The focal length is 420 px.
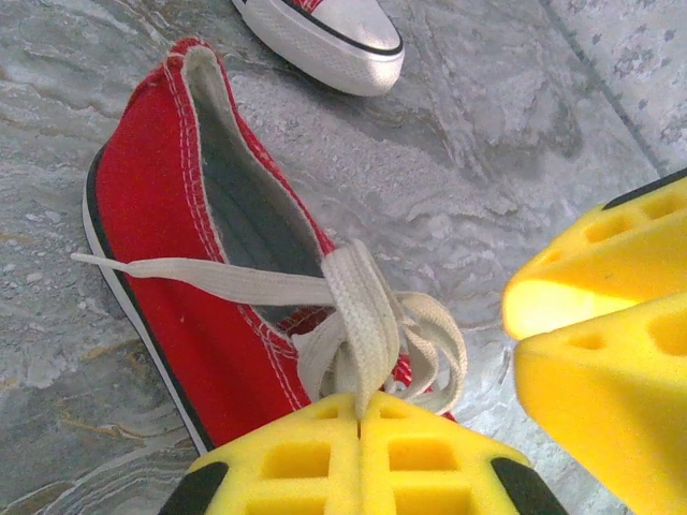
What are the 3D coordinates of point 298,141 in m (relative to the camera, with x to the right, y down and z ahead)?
(-0.027, -0.064, 0.231)

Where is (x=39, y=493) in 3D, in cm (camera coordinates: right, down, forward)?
(-9.0, 6.8, 12.1)

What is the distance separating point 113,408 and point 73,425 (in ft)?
0.038

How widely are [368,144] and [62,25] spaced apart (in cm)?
16.2

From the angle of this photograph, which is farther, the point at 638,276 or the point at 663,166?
the point at 663,166

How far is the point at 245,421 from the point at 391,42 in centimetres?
21.5

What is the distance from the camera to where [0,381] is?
126mm

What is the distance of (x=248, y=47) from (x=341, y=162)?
0.277ft

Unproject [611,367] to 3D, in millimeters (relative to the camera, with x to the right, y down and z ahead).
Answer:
(40, 16, 63)

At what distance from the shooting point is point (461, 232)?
0.901 ft

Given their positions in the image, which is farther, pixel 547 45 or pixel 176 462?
pixel 547 45

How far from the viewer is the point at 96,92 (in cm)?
17.9

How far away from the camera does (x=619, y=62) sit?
0.597 metres

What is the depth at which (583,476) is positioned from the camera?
0.802 ft

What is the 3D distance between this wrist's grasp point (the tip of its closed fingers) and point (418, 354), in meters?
0.021

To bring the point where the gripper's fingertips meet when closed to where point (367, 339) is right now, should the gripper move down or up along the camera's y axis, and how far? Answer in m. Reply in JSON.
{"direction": "up", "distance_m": 0.020}

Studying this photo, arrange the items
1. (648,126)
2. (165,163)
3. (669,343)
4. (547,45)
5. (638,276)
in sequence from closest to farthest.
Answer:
(669,343), (638,276), (165,163), (547,45), (648,126)

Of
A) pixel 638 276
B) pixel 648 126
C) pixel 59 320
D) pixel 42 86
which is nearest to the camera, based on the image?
pixel 638 276

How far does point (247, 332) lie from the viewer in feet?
0.358

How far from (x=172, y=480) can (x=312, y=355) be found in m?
0.088

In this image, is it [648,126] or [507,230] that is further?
[648,126]

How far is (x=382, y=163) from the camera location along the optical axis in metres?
0.260

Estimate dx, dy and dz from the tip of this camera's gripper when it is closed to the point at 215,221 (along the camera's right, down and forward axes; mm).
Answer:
(-38, -45, 23)

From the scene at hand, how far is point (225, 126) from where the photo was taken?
12.7 cm

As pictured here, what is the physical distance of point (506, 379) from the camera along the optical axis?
24.3 cm

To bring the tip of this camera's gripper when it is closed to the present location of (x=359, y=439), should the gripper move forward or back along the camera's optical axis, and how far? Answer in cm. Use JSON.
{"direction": "back", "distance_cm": 2.3}

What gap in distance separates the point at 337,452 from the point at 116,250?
0.332 ft
